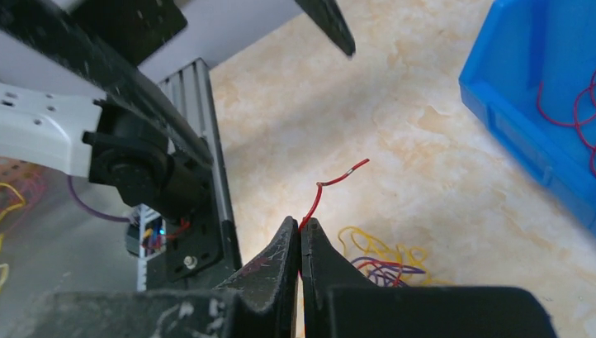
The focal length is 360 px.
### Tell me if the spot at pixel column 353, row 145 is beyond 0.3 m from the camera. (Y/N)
Y

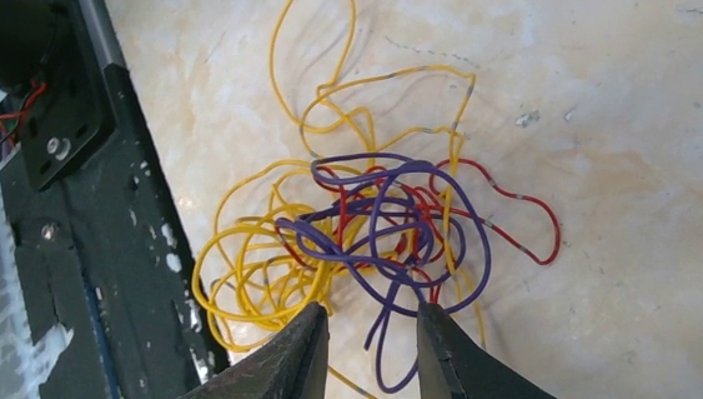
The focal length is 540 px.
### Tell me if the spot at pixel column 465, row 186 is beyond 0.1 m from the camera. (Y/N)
Y

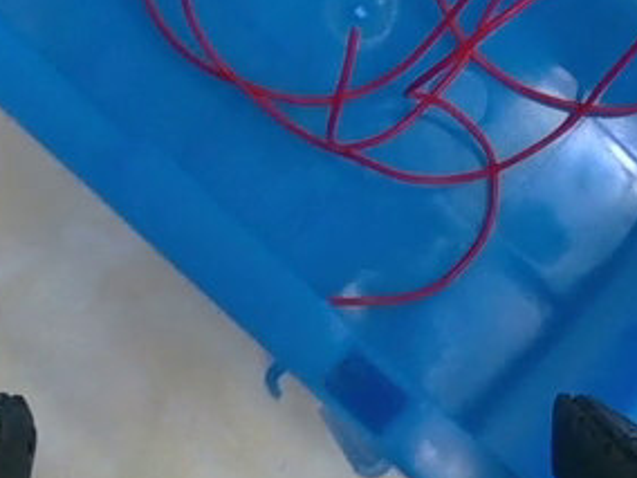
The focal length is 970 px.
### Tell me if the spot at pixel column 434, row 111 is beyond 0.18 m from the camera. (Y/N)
Y

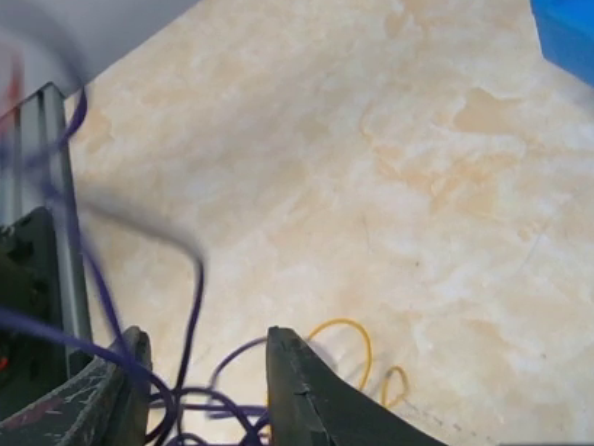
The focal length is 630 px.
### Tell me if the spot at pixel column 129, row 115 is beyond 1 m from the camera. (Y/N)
N

